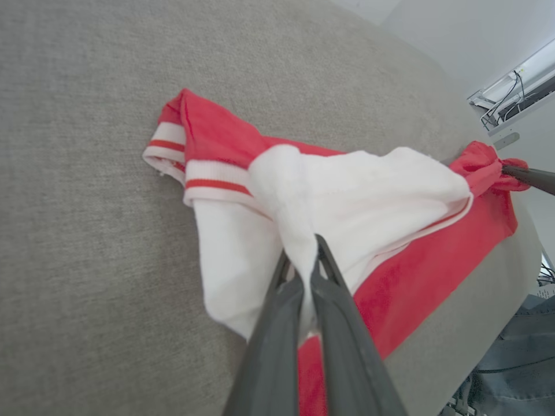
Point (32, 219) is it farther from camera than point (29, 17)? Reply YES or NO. NO
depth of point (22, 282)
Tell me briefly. The camera is separated from point (22, 282) by 12cm.
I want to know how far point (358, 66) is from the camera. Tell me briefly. Looking through the camera, point (358, 66) is about 29cm away.
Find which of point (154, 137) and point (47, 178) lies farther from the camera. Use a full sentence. Ranking point (154, 137) and point (47, 178) by depth, the farther comes out as point (154, 137).
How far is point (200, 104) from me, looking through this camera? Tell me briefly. The camera's distance to point (200, 104) comes out to 16cm.
